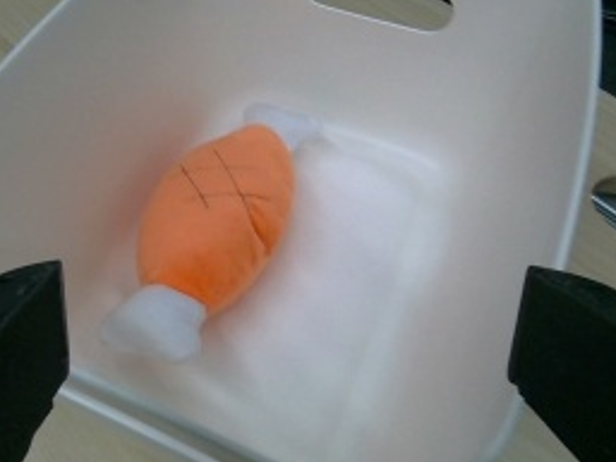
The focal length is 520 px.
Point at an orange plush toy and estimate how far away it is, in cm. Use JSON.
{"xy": [209, 231], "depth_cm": 25.8}
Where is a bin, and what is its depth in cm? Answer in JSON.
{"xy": [497, 128], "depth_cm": 28.5}
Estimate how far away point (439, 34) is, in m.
0.280
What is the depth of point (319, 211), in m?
0.325
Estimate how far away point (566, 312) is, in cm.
8.1
